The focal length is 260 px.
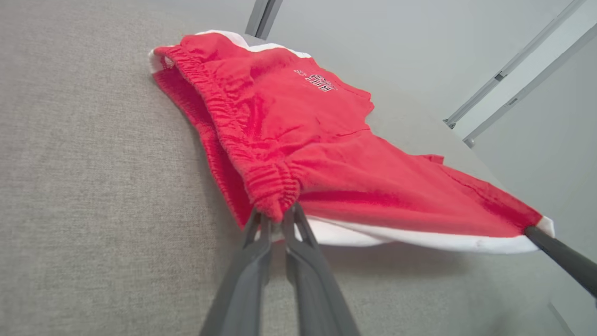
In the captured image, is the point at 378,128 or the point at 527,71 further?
the point at 527,71

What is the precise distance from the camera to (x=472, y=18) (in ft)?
2.92

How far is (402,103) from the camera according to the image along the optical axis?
550 mm

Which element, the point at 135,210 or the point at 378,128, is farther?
the point at 378,128

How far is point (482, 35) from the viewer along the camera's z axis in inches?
37.56

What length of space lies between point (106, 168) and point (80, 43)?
0.13m

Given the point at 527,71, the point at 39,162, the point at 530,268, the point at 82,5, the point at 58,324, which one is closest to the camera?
the point at 58,324

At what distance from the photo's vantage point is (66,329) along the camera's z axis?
100 mm

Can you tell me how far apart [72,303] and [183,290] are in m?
0.05

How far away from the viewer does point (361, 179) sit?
7.22 inches

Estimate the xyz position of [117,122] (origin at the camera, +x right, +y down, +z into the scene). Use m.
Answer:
(-0.122, -0.031, 0.172)

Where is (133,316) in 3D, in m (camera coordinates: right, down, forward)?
(-0.080, 0.071, 0.116)

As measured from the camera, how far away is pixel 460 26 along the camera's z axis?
2.962 ft

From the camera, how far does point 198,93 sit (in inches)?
8.34

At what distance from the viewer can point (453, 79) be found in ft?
3.54

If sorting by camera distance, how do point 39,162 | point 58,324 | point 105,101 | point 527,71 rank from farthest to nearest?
point 527,71 → point 105,101 → point 39,162 → point 58,324

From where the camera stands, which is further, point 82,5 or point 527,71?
point 527,71

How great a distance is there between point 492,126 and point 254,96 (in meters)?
1.19

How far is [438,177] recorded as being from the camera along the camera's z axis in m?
0.27

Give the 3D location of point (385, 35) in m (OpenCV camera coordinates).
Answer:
(0.268, -0.407, 0.848)

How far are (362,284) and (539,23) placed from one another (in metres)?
1.30

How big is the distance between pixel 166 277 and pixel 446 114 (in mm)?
1371

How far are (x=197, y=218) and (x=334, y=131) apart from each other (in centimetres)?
15.8
